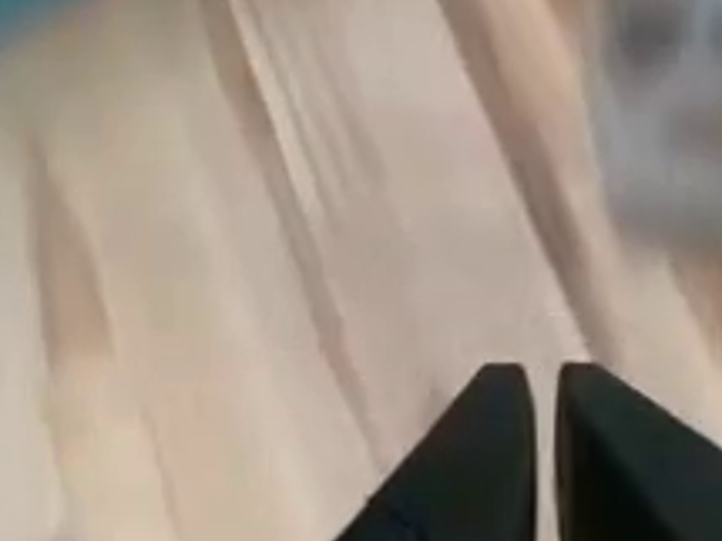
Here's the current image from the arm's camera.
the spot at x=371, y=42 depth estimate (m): 0.490
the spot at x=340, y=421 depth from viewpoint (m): 0.447
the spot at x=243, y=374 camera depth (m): 0.462
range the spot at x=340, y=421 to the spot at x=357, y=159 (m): 0.113
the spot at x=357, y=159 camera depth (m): 0.476
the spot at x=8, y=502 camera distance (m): 0.470
